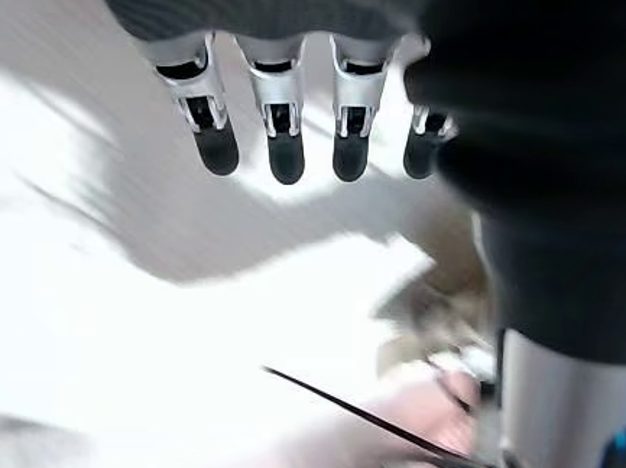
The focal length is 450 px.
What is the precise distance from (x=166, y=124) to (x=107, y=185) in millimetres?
44

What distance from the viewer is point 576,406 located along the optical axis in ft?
0.221

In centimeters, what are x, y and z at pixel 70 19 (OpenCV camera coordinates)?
(-9.6, -8.4, 18.8)

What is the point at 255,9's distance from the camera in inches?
3.03

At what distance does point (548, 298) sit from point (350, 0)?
50 millimetres

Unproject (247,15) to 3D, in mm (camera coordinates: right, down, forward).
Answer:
(-11, -35, 78)

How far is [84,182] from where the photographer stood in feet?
0.738

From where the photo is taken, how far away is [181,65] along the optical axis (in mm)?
120

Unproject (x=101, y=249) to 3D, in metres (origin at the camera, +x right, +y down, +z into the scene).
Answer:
(-0.119, 0.009, 0.251)

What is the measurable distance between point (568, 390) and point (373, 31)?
0.209 ft

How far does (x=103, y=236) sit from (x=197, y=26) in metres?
0.193

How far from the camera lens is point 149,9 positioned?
0.082m

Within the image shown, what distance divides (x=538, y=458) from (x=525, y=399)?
0.48 inches

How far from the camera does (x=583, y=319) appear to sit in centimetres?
6.1

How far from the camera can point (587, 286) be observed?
0.058 metres

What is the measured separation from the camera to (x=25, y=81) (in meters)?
0.193

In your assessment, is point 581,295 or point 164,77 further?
point 164,77

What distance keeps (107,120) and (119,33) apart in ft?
0.122

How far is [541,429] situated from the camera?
2.85 inches
